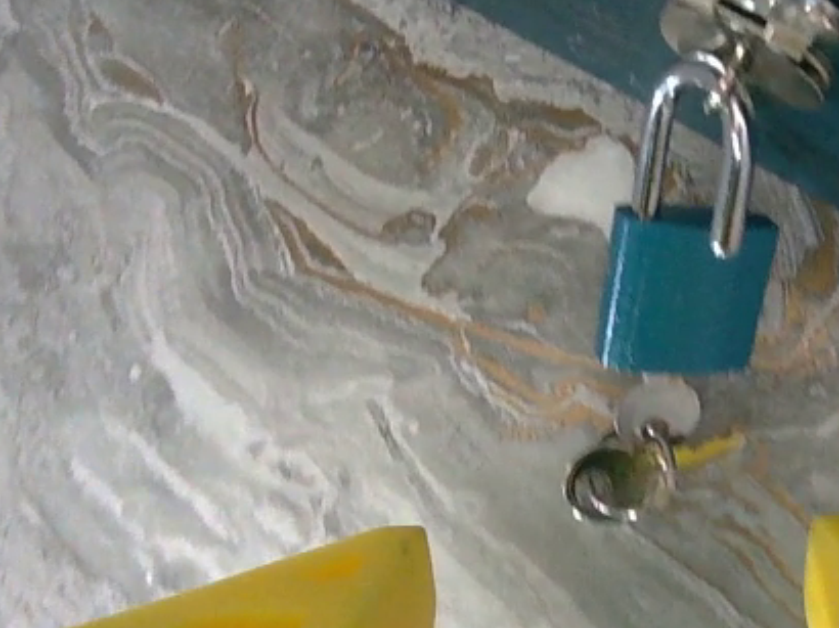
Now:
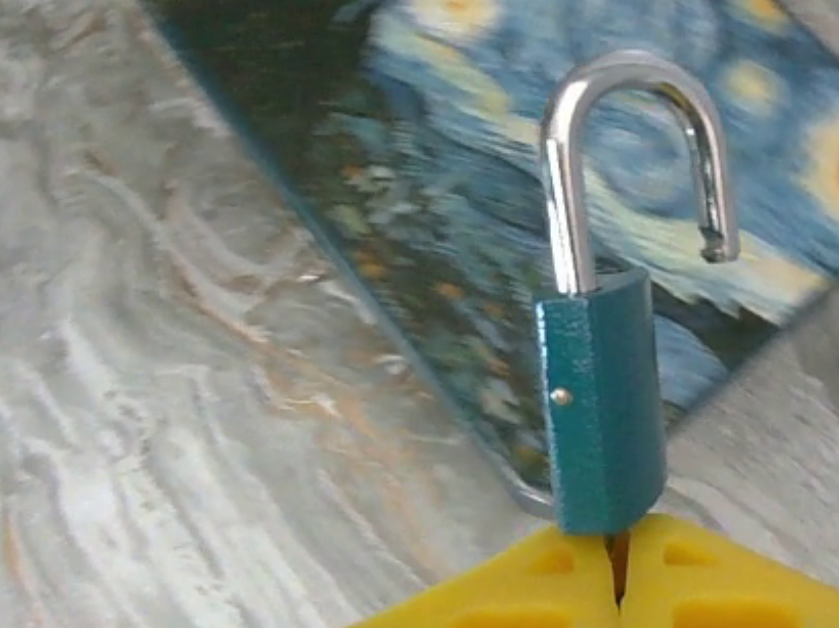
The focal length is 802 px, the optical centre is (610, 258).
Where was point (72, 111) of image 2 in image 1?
[70, 4]
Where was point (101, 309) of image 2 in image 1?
[201, 314]
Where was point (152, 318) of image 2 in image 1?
[281, 313]
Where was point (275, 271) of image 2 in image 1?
[448, 195]
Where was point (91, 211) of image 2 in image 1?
[143, 160]
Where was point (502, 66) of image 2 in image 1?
out of view
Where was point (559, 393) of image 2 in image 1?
moved
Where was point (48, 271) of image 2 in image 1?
[108, 269]
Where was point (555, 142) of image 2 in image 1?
moved
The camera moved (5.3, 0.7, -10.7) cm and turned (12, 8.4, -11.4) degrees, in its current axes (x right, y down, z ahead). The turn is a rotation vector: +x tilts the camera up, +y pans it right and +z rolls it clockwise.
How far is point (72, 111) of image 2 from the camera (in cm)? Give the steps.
Match in image 1: (70, 4)
Lens distortion: small
Without the rotation = (70, 4) rotated by (-12, -8.4, 11.4) degrees = (-29, 44)
Disparity in x = -29 - 72 = -101 px
Pixels from centre = -29 - 610 = -639 px
Depth = (focal length * move right - pixels from centre * move ahead) / disparity = (802 * 5.3 - (-639) * (-10.7)) / (-101) = (4250.6 - 6837.3) / (-101) = -2586.7 / (-101) = 25.6 cm
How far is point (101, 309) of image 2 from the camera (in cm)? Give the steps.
Match in image 1: (201, 314)
Lens distortion: small
Without the rotation = (201, 314) rotated by (-12, -8.4, 11.4) degrees = (4, 394)
Disparity in x = 4 - 101 = -97 px
Pixels from centre = 4 - 610 = -606 px
Depth = (focal length * move right - pixels from centre * move ahead) / disparity = (802 * 5.3 - (-606) * (-10.7)) / (-97) = (4250.6 - 6484.2) / (-97) = -2233.6 / (-97) = 23.0 cm
